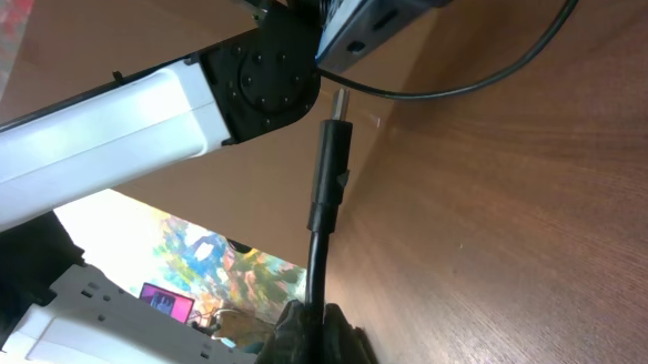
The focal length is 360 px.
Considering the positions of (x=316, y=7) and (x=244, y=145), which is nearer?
(x=316, y=7)

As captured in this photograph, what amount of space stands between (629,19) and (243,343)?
2.39m

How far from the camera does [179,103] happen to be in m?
0.22

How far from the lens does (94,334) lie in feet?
0.87

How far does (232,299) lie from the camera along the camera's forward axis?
2.56 metres

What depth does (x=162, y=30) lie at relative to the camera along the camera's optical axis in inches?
30.86

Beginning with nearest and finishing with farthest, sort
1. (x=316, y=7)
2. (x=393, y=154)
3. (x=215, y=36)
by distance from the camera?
(x=316, y=7)
(x=393, y=154)
(x=215, y=36)

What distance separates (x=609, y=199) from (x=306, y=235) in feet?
2.23

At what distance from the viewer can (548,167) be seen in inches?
13.62

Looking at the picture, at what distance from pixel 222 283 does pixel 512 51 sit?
8.020ft

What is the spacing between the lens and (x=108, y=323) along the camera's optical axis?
0.892 ft

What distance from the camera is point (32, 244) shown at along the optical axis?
27.0cm

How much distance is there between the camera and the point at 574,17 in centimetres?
40.0

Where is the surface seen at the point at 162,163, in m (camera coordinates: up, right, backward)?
(0.012, -0.107, -0.237)

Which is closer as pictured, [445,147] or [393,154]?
[445,147]

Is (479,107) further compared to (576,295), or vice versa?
(479,107)

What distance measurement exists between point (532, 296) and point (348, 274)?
1.351ft

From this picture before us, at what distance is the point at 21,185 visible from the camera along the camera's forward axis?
0.745 ft

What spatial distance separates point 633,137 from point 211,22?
2.541 feet

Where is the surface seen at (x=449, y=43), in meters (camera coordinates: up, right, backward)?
(0.267, 0.243, -0.699)

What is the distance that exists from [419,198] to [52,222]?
0.46 meters

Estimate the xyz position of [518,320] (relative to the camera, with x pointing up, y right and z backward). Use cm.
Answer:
(-11.8, 16.6, -30.4)

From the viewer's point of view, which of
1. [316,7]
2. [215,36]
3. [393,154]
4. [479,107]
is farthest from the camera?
[215,36]
